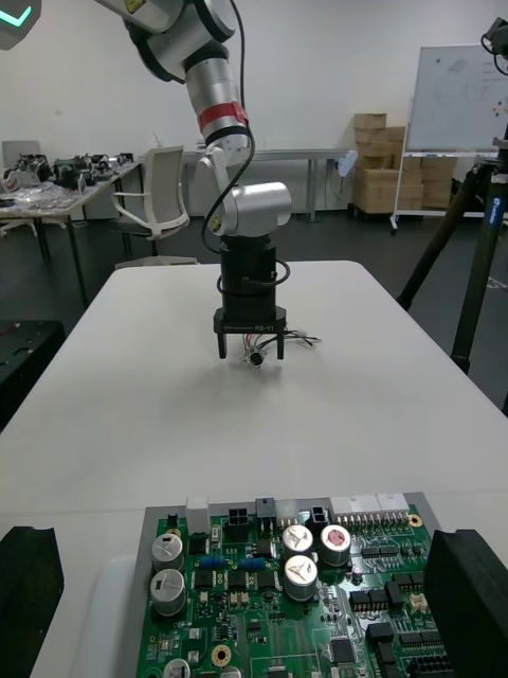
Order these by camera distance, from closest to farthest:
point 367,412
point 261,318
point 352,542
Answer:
point 352,542, point 367,412, point 261,318

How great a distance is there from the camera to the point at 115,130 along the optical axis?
4.69 m

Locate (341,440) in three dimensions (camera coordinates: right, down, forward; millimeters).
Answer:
(123, 132, 548)

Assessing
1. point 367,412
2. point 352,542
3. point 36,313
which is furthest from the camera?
point 36,313

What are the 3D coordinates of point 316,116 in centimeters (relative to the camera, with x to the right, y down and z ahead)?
(78.0, -254.4, 468.8)

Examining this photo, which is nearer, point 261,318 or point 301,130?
point 261,318

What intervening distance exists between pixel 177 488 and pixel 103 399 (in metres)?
0.23

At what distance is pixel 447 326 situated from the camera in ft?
8.16

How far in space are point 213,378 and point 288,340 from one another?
0.19 meters

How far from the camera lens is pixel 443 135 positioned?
12.559 ft

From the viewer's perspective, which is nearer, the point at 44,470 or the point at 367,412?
the point at 44,470

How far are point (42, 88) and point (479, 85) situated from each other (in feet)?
14.38

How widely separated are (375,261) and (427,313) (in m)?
0.98

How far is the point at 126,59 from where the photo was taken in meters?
4.39

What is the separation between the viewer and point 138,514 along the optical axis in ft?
1.46

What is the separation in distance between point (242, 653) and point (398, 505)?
129mm

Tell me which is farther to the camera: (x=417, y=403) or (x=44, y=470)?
(x=417, y=403)

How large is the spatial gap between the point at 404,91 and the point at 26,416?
5362 mm

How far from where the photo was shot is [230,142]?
0.58 meters

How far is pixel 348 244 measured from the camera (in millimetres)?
4013

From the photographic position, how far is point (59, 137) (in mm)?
4700

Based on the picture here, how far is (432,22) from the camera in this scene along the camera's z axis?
433.9 centimetres

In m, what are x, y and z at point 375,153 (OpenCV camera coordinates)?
(1.442, -2.125, 4.695)
